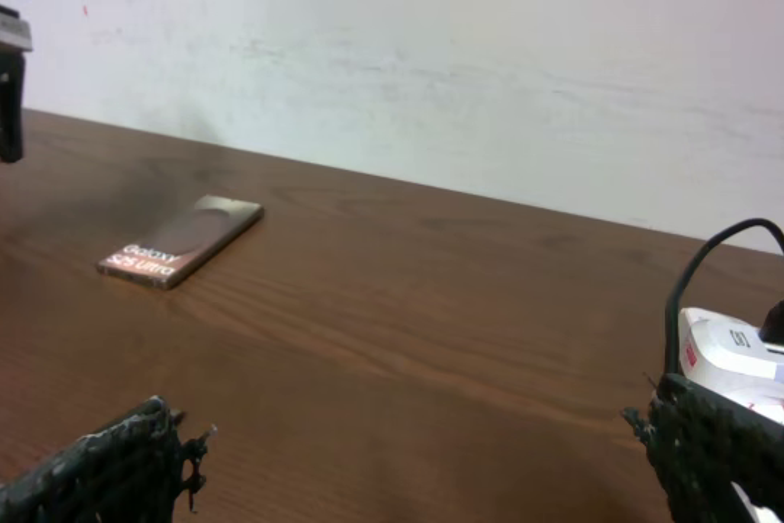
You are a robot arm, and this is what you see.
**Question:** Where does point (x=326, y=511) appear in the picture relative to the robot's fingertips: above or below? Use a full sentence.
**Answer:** Point (x=326, y=511) appears below the robot's fingertips in the picture.

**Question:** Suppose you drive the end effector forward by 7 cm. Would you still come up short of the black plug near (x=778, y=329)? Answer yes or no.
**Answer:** yes

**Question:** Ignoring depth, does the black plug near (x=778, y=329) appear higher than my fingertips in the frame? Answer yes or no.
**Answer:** Yes.

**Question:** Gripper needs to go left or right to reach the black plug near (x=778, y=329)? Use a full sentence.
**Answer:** Relative to the gripper, the black plug near (x=778, y=329) is on the right.

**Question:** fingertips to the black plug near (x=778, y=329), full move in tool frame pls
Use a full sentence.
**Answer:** The fingertips will meet the black plug near (x=778, y=329) after a gripper-frame move of 24.0 cm to the right, 9.2 cm down and 18.1 cm forward.

